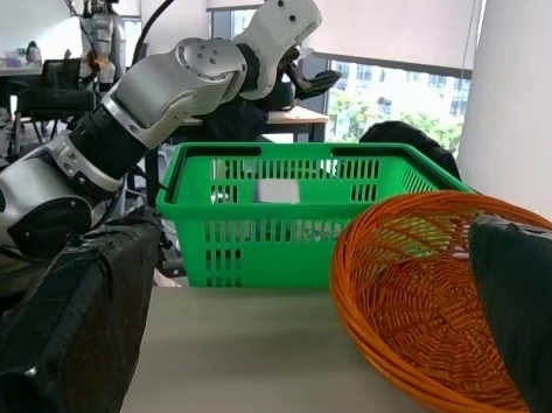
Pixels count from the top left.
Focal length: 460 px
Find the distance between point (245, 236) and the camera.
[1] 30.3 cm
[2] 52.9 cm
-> 2
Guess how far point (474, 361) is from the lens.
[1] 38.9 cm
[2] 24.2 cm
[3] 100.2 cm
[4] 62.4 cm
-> 1
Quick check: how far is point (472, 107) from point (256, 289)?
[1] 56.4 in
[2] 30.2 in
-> 2
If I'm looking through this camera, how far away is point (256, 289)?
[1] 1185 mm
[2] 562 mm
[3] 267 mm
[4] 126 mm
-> 2
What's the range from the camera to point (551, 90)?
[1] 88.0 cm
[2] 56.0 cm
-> 1
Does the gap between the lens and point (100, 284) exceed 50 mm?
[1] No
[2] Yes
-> 2
